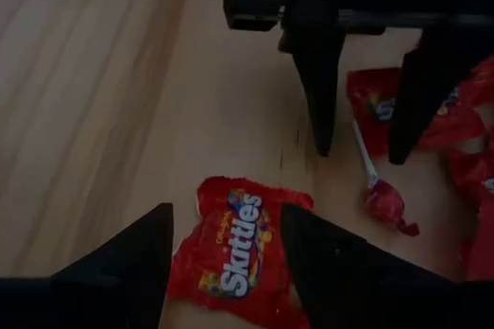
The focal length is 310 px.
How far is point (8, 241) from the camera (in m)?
0.179
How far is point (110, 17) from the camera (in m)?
0.263
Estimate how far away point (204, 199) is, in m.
0.181
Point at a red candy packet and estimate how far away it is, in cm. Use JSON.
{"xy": [229, 276], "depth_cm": 16.0}
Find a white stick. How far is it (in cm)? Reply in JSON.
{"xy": [369, 168], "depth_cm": 20.0}
